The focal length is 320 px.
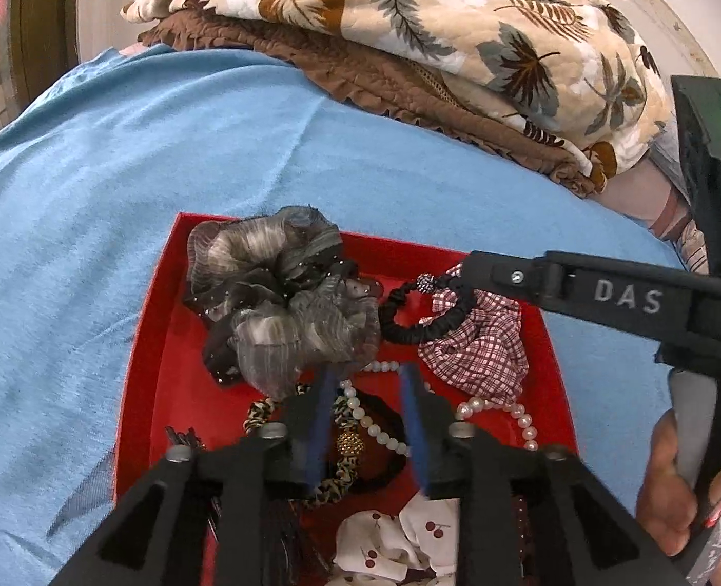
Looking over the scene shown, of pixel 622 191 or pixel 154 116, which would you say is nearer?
pixel 154 116

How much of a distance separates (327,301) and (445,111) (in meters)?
0.357

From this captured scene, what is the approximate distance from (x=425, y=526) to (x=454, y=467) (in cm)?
5.5

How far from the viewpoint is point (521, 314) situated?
194 mm

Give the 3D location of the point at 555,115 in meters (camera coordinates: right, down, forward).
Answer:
(0.275, -0.251, 0.332)

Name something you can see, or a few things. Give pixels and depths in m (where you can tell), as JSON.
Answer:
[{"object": "black hair tie", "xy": [423, 328]}, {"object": "red checked scrunchie", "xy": [479, 349], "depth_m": 0.165}, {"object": "leopard tie", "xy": [340, 468]}, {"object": "grey ruffled scrunchie", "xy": [279, 293], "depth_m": 0.136}, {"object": "cherry-print scrunchie", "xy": [396, 550], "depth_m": 0.096}, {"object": "red tray", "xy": [145, 355], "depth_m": 0.121}]

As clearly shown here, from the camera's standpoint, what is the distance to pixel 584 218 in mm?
390

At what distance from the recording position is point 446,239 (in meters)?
0.260

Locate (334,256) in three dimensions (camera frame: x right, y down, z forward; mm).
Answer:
(-13, -18, 155)

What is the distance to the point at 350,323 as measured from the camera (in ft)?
0.456

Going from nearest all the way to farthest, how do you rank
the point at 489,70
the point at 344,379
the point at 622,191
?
the point at 344,379 → the point at 489,70 → the point at 622,191

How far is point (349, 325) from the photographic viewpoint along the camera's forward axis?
135 millimetres

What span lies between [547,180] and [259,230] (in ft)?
1.552

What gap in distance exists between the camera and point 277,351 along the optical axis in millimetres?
113

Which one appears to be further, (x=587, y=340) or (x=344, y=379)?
(x=587, y=340)

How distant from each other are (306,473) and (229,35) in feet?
1.746

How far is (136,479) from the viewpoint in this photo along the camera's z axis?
0.092 metres

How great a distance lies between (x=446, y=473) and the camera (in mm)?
62
